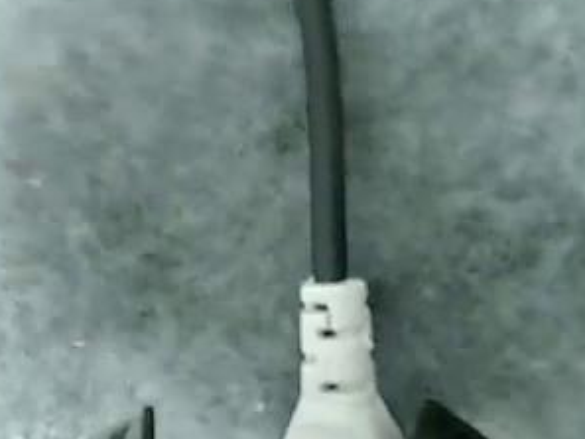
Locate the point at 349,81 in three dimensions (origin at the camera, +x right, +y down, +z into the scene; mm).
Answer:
(8, -19, 127)

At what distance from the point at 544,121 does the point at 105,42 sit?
0.210ft

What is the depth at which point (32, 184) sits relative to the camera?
5.49 inches

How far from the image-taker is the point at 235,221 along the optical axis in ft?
0.436

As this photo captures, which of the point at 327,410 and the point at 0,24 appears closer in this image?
the point at 327,410

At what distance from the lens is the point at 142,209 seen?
0.446 ft

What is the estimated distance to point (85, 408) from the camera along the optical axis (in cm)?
14.3

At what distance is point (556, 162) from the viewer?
0.401 ft

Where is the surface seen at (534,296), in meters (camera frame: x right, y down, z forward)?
(0.034, 0.011, 0.125)

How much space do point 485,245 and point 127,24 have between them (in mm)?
61

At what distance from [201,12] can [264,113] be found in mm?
17

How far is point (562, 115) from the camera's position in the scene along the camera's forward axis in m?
0.121

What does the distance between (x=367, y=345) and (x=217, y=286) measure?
0.095ft

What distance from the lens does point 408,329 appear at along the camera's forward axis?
0.426 ft

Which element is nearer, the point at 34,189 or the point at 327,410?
the point at 327,410

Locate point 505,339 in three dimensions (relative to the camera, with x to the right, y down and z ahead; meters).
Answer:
(0.030, 0.017, 0.127)

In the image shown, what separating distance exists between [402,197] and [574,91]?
26 mm

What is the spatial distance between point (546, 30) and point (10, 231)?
85mm

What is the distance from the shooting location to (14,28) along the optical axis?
0.447 ft

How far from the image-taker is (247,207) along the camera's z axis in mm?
132
